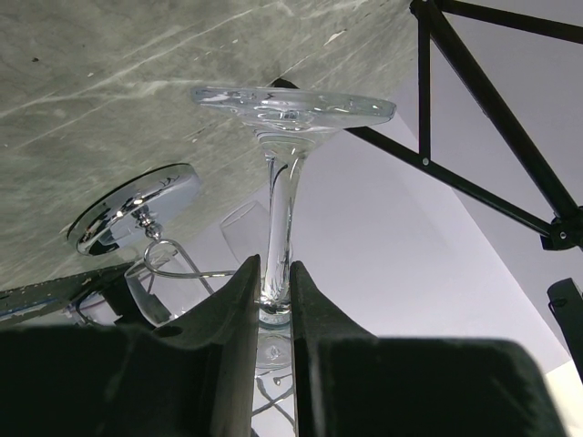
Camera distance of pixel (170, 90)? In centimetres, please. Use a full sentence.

Judging by eye, pixel (170, 90) is 23.5 cm from the camera.

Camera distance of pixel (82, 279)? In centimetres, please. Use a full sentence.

Judging by eye, pixel (82, 279) is 53.5 cm from the camera.

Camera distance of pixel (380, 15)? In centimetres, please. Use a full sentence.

Judging by eye, pixel (380, 15) is 35.5 cm from the camera.

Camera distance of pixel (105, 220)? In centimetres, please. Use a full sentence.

Judging by eye, pixel (105, 220) is 32.9 cm from the camera.

